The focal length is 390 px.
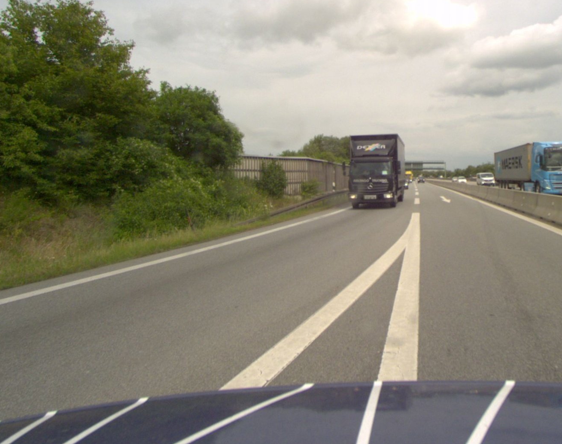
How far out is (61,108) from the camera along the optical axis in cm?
1477

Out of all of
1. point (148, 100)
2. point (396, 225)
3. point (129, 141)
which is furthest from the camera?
point (148, 100)

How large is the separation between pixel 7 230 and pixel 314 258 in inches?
336

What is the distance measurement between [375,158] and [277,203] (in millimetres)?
6674

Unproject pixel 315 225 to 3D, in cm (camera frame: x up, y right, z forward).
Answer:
(-13, 136, 1411)

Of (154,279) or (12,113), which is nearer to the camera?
(154,279)

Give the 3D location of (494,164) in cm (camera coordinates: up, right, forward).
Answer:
(605, 2281, 3737)

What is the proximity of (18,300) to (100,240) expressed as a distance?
22.6 ft

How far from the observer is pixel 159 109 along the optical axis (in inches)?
721

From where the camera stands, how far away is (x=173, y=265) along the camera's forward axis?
8.99 meters

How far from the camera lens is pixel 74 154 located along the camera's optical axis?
1475 cm

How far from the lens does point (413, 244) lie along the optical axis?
903cm

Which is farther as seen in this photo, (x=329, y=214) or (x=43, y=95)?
(x=329, y=214)

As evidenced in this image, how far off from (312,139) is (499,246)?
6111 centimetres

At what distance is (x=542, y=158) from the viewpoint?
84.1 feet

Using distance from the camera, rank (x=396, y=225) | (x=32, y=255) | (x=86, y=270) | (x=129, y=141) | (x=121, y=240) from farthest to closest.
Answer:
(x=129, y=141), (x=121, y=240), (x=396, y=225), (x=32, y=255), (x=86, y=270)

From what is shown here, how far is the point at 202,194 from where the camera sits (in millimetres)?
16618

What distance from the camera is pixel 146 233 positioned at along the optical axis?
554 inches

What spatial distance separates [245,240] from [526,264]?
7.69m

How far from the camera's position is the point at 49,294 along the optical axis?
743 centimetres

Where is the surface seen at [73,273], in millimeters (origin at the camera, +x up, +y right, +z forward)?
(-893, -3627, 8575)

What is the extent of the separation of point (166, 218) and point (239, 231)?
3229 millimetres

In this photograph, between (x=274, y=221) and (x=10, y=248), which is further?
(x=274, y=221)
